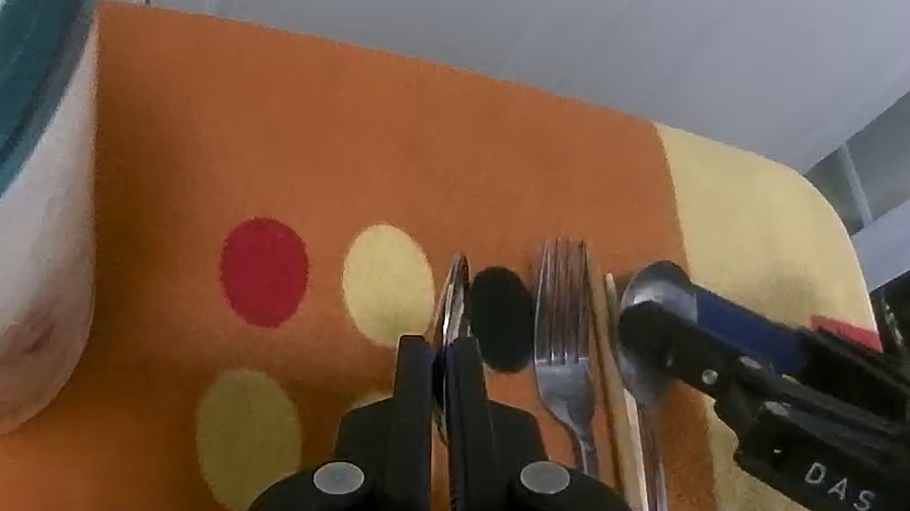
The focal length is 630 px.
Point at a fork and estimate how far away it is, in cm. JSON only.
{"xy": [562, 272], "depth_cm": 21.5}
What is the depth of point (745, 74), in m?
0.64
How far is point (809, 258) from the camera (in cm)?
28.7
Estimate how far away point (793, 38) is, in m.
0.58
